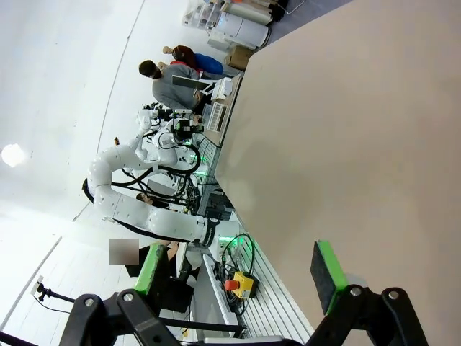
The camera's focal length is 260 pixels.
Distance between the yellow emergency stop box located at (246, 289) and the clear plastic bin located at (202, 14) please around 426.2 centimetres
